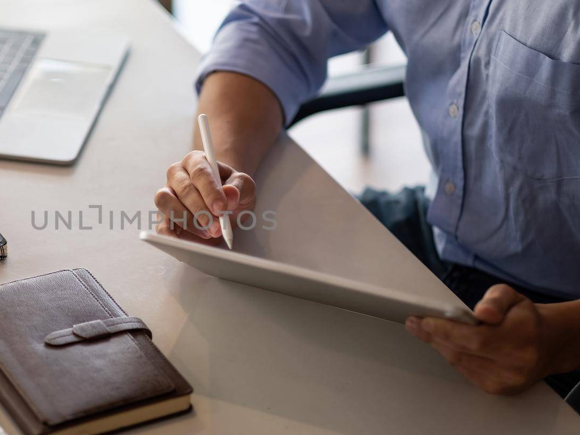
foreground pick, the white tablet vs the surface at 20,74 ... The white tablet
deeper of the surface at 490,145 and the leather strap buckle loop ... The surface at 490,145
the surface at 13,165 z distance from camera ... 1157 mm
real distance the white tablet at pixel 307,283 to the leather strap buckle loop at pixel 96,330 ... 166 mm
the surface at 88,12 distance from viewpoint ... 1481 mm
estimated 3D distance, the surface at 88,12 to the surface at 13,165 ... 390 mm
